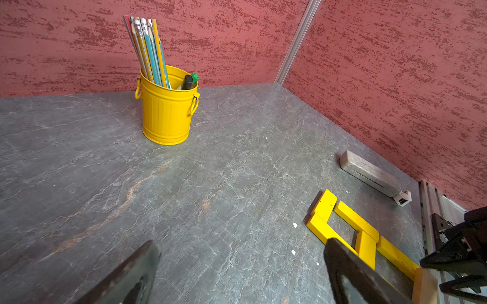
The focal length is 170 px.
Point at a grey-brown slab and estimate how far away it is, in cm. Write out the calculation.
Pixel: (369, 170)
Endpoints: (370, 186), (381, 169)
Span in pixels = sqrt((381 - 370)^2 + (186 - 169)^2) = 20 px
Actual span ≈ 6.3 cm
Distance from the camera = focal length * actual span / span in pixels = 170 * 6.3 / 20 = 53.5 cm
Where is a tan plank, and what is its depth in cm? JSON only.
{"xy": [424, 286], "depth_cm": 29.9}
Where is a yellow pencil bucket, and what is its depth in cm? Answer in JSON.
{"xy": [166, 113], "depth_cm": 30.4}
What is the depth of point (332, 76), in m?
0.776
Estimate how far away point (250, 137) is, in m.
0.475
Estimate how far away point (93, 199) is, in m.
0.236
